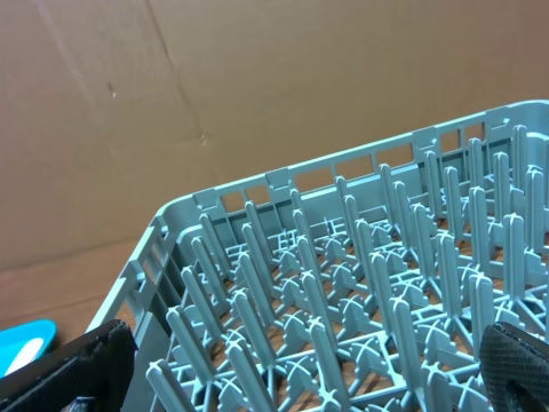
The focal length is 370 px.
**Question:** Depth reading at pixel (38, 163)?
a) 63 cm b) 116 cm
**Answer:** a

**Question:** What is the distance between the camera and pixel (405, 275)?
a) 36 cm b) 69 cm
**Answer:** a

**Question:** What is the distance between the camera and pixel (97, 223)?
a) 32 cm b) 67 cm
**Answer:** b

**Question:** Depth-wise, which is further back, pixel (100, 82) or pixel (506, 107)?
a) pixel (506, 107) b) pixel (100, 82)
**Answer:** b

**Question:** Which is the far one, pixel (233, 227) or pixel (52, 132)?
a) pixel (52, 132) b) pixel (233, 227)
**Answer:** a

